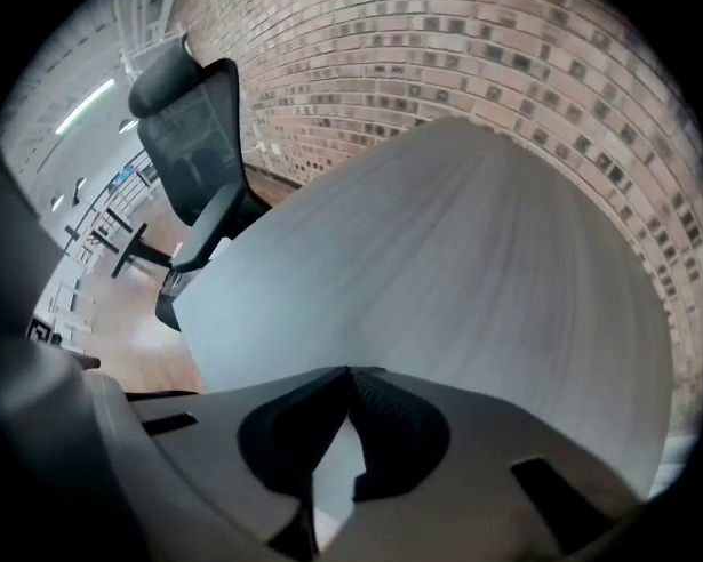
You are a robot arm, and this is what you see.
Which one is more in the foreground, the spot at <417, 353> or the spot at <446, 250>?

the spot at <417, 353>

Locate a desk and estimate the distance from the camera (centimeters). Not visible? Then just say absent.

<439, 245>, 13 cm

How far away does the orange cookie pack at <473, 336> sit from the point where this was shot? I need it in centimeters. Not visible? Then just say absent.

absent

